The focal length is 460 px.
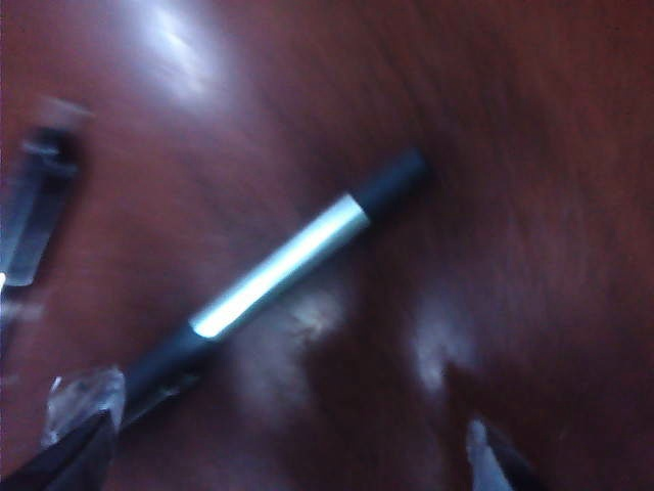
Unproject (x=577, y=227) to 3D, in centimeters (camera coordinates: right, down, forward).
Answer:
(6.6, -0.5, 12.7)

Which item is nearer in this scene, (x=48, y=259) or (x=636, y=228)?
(x=636, y=228)

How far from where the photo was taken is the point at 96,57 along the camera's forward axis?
147 mm

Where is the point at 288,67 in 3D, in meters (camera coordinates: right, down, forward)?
(-0.014, -0.054, 0.140)

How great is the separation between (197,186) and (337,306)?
56 millimetres

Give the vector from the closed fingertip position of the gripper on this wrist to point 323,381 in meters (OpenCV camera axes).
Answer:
(0.006, 0.001, 0.038)

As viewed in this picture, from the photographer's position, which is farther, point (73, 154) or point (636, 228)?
point (73, 154)

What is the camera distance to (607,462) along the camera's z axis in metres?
0.12

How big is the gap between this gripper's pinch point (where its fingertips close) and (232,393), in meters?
0.05

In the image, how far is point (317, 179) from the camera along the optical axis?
136 mm

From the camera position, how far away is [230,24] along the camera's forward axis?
0.14 m

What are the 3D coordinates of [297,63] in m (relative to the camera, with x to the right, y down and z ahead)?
(-0.011, -0.055, 0.139)

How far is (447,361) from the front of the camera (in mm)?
129

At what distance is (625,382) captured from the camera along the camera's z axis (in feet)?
0.41

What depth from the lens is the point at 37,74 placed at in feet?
0.49

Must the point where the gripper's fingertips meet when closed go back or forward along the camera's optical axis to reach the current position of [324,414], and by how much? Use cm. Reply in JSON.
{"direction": "forward", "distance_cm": 3.8}

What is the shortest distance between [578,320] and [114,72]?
6.12 inches

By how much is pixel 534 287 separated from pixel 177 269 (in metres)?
0.10

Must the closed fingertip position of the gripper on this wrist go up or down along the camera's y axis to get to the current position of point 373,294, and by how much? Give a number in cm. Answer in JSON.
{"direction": "up", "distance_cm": 2.4}

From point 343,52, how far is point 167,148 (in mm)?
61

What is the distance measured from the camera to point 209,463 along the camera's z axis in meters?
0.14

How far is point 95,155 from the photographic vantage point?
145 mm

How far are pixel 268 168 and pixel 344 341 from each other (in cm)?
5.6

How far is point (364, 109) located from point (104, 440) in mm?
104
